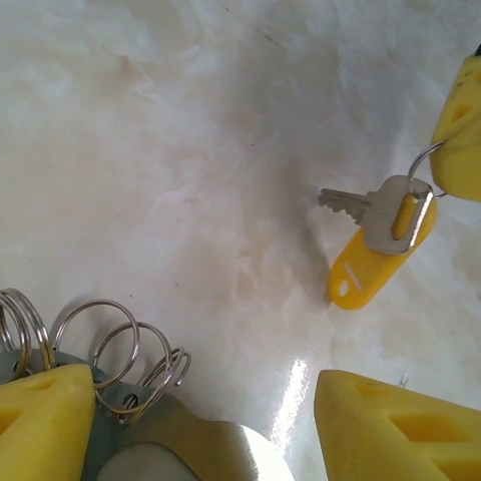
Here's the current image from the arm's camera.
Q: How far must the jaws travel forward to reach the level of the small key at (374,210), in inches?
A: about 2 in
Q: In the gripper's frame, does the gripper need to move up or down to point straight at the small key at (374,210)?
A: up
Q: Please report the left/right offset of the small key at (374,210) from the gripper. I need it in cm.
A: right by 5 cm
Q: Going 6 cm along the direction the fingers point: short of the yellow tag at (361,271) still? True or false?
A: false
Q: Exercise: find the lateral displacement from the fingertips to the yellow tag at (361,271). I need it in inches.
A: right by 2 in
